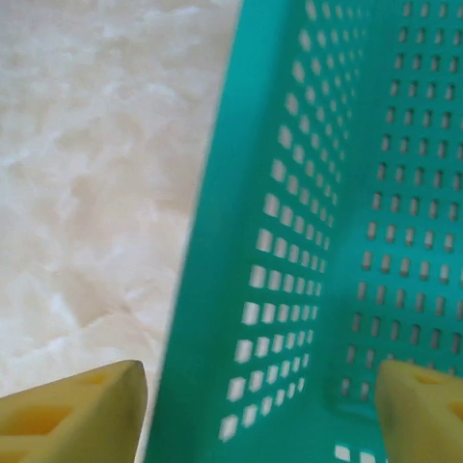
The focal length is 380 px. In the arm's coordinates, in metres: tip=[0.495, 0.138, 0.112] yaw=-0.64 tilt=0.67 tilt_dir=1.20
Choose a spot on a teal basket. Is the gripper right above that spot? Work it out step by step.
Teal basket: pixel (381, 214)
Spot straight below the gripper: (281, 360)
Offset right in the image ≈ 0.040 m
Offset up in the image ≈ 0.061 m
Image right, in the arm's axes = (cos(yaw), sin(yaw)) = (cos(-0.64), sin(-0.64)) = (0.802, -0.597)
Image up, in the arm's axes = (-sin(yaw), cos(yaw)) = (0.597, 0.802)
Move = offset right · image right + offset up · image up = 0.040 · (0.802, -0.597) + 0.061 · (0.597, 0.802) = (0.068, 0.025) m
New position = tip + move = (0.495, 0.138) + (0.068, 0.025) = (0.563, 0.163) m
Length of the move = √(0.068² + 0.025²) = 0.072 m
Lined up (within 0.02 m)? 0.072 ≥ 0.02, so no
